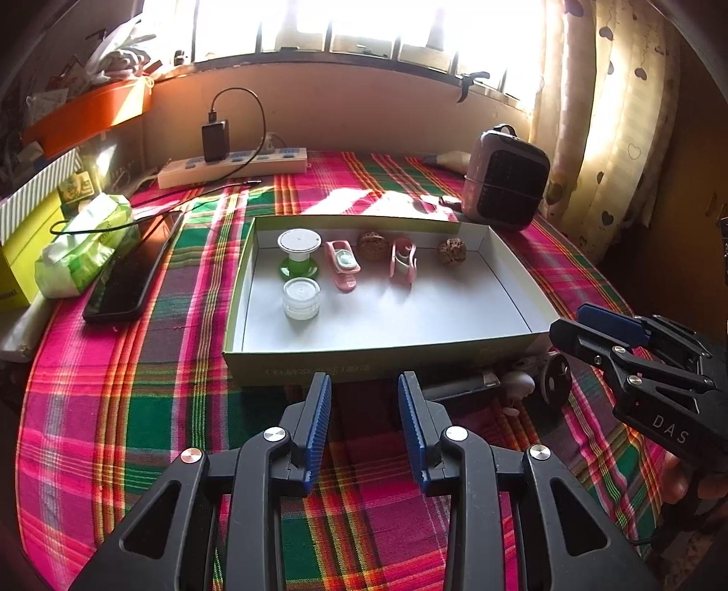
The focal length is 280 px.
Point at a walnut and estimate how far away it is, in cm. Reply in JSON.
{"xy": [451, 251], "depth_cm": 24.6}
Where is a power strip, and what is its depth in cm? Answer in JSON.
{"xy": [286, 161], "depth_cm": 37.3}
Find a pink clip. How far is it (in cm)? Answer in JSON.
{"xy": [345, 280], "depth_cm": 22.9}
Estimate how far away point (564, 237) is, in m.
0.407
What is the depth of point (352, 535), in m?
0.108
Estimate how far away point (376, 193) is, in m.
0.366
